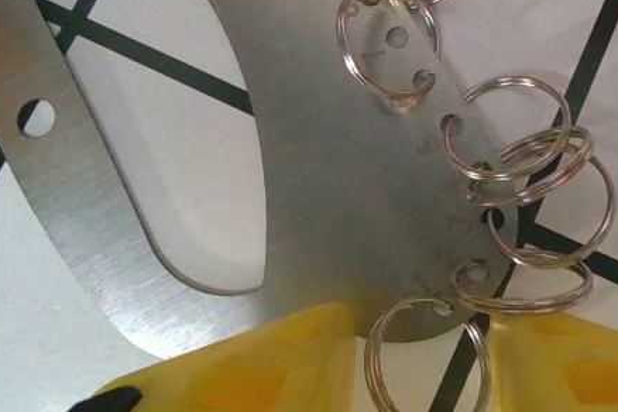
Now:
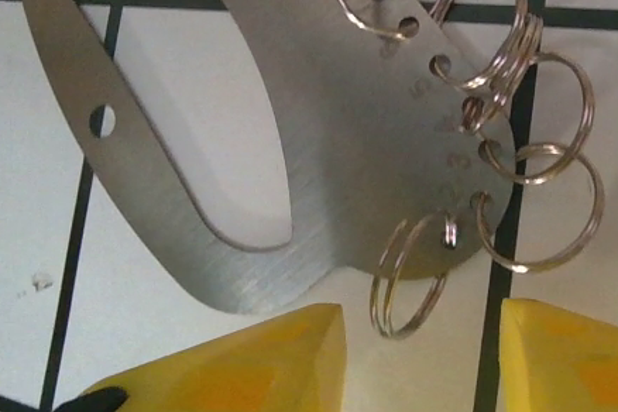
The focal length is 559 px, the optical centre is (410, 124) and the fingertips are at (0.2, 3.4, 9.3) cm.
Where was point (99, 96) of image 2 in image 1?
[37, 89]
